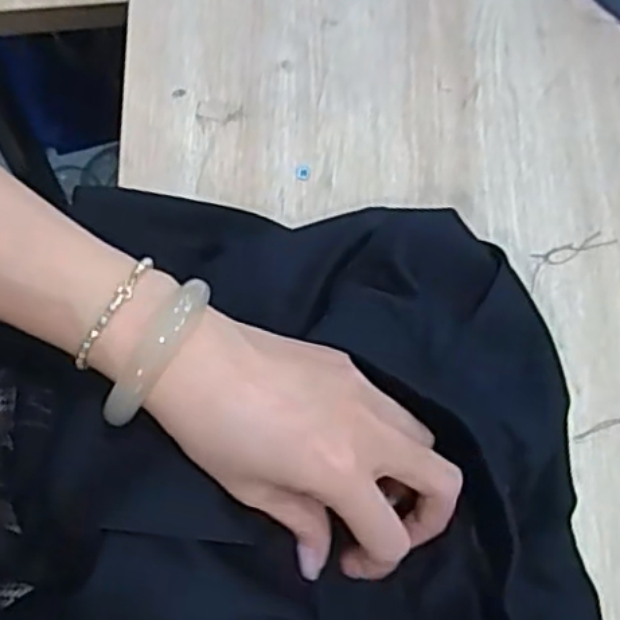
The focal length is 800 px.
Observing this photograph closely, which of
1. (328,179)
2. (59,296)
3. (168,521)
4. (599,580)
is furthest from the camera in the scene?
(328,179)

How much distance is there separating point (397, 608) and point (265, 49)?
0.983 ft

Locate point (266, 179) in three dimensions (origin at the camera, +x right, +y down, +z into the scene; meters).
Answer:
(-0.024, -0.070, 0.429)

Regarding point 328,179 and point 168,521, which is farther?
point 328,179

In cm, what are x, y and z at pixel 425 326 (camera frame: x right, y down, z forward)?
(5.2, 0.8, 37.7)

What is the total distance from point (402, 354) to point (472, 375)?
0.04 meters

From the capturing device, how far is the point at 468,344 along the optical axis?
379 millimetres

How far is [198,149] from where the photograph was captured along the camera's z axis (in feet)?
1.42

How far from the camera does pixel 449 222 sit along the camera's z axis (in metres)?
0.40

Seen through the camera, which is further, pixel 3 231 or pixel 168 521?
pixel 168 521

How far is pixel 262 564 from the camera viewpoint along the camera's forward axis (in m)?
0.35

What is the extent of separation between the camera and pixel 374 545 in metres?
0.32

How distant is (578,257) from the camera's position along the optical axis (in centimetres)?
43.3

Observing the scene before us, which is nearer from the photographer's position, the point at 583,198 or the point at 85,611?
the point at 85,611

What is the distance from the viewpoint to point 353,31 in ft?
1.50

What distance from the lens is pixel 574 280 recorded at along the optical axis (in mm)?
430

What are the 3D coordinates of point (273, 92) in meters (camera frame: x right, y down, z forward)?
(-0.021, -0.120, 0.443)

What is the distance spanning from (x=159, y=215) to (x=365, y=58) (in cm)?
15.0

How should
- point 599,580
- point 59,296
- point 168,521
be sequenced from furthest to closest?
1. point 599,580
2. point 168,521
3. point 59,296

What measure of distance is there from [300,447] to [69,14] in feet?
1.11

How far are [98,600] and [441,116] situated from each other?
1.001 feet

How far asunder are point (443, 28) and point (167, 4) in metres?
0.16

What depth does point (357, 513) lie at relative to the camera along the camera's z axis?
0.32m
